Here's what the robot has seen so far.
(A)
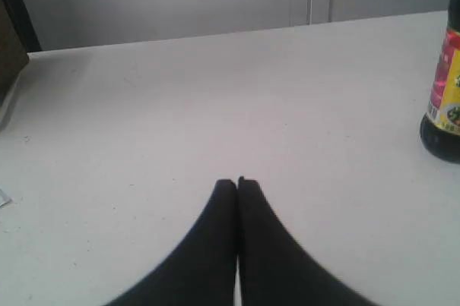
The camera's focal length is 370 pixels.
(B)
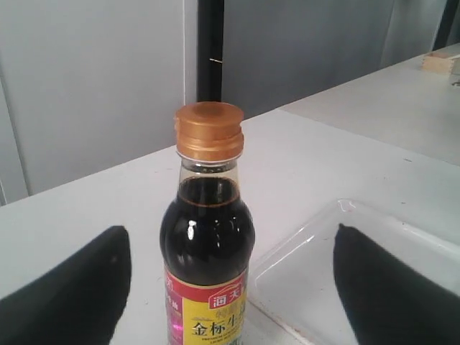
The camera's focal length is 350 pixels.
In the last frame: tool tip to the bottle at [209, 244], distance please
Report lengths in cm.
10.3 cm
